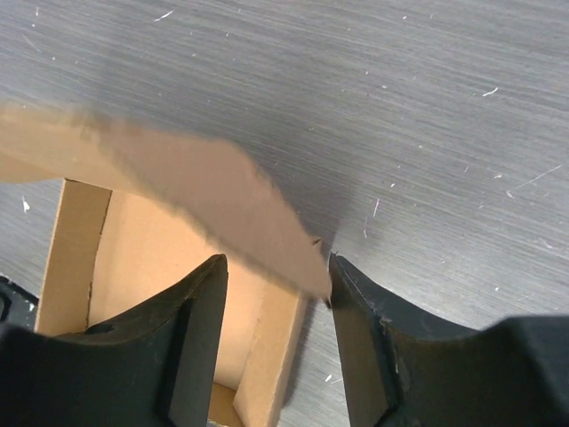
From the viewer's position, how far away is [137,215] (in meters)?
0.388

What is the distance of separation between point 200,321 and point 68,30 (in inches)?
18.66

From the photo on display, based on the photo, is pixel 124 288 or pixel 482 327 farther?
pixel 124 288

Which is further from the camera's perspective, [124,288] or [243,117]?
[124,288]

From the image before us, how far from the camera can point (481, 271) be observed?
0.300 m

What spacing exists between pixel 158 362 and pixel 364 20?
1.147ft

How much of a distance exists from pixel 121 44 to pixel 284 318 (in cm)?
35.7

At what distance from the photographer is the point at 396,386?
6.2cm

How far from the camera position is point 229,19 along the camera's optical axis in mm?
362

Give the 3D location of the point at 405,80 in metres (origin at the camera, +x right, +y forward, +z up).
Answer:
(0.115, 0.315, 0.124)

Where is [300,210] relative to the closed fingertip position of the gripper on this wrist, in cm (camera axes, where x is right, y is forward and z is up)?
(2.3, 19.4, 2.5)

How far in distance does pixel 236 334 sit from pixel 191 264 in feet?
0.287

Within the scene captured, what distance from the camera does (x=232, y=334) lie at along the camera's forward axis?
1.189ft

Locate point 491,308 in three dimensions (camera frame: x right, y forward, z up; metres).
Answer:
(0.182, 0.298, -0.078)

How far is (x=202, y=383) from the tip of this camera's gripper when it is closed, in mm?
60

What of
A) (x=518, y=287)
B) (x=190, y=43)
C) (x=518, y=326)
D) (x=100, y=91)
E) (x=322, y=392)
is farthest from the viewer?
(x=100, y=91)

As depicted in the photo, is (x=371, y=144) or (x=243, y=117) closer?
(x=371, y=144)

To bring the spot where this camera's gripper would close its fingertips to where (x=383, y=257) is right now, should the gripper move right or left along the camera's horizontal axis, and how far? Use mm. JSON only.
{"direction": "right", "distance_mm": 98}

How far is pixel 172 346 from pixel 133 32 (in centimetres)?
42.4

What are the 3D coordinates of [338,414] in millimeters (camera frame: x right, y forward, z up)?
(57, 335, -190)

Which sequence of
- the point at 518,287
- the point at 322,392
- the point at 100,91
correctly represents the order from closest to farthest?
the point at 518,287 → the point at 322,392 → the point at 100,91

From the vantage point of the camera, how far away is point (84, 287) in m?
0.392

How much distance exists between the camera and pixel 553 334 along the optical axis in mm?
33

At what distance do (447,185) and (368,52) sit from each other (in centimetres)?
14.3

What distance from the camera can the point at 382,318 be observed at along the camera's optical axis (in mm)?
79

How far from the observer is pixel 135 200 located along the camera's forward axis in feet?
1.271

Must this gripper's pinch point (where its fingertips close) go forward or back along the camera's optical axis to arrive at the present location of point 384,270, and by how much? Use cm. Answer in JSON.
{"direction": "forward", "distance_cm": 17.3}
